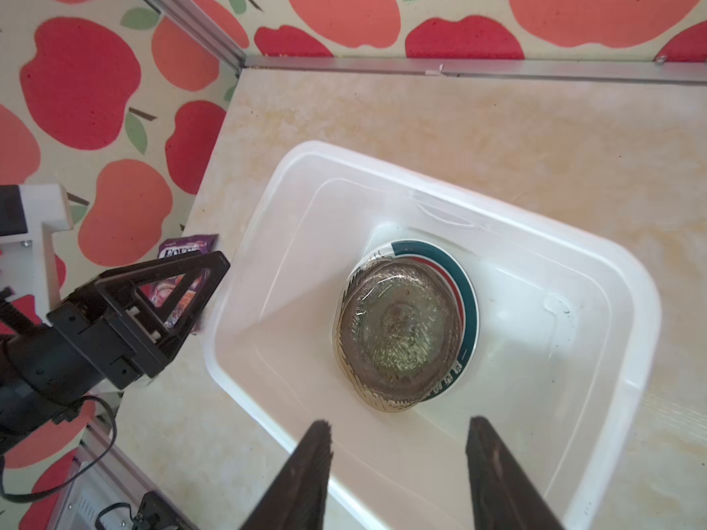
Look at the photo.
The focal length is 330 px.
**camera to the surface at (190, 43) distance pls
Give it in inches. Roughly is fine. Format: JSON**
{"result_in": 27}

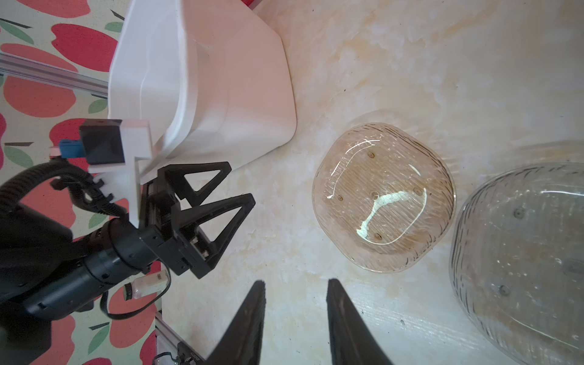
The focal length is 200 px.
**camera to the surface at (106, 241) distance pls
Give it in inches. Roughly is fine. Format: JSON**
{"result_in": 8}

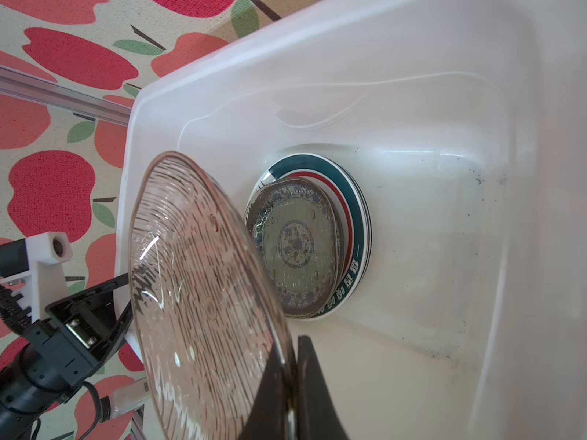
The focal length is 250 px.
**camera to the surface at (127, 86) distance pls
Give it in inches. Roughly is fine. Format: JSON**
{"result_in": 18}

